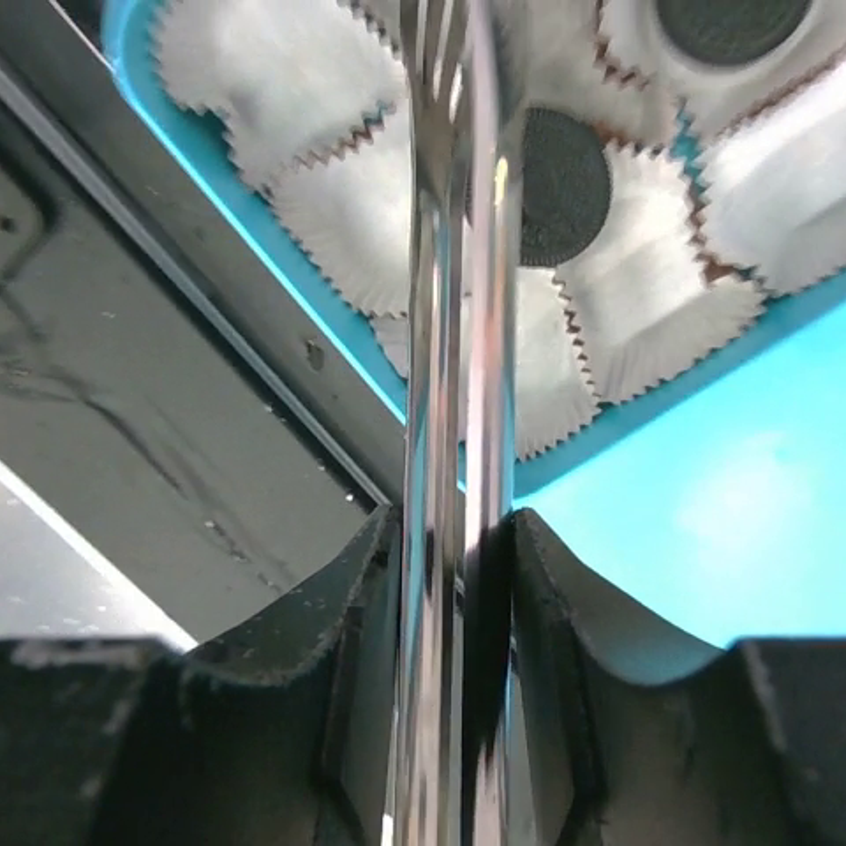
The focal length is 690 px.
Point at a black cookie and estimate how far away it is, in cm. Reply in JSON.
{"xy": [723, 34], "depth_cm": 20.2}
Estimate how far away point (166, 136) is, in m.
0.196
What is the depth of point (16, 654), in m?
0.034
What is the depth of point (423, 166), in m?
0.129
